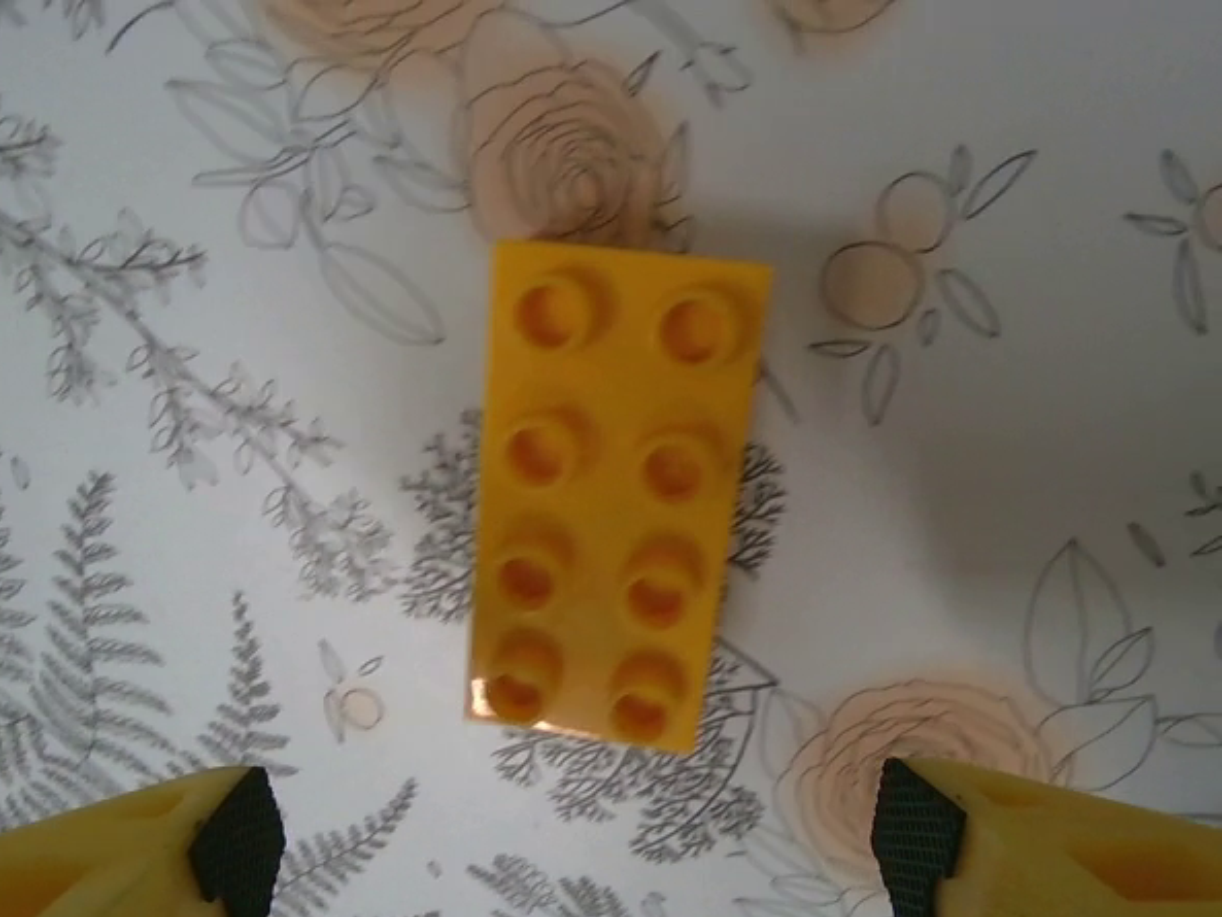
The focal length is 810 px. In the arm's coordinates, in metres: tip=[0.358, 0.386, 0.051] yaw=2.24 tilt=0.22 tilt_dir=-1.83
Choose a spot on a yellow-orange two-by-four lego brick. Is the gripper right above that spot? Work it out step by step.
Yellow-orange two-by-four lego brick: at (615, 485)
Where the gripper would land: (590, 736)
Gap right in the picture ≈ 0.003 m
Gap up in the picture ≈ 0.035 m
Picture right, in the arm's axes = (cos(yaw), sin(yaw)) = (cos(2.24), sin(2.24)) = (-0.620, 0.784)
Picture up, in the arm's axes = (-sin(yaw), cos(yaw)) = (-0.784, -0.620)
Move = gap right × picture right + gap up × picture up = 0.003 × (-0.620, 0.784) + 0.035 × (-0.784, -0.620) = (-0.029, -0.019) m
Target = tip + move = (0.358, 0.386) + (-0.029, -0.019) = (0.329, 0.367) m
Distance to move = √((-0.029)² + (-0.019)²) = 0.035 m
Lined up (within 0.02 m)? 0.035 ≥ 0.02, so no
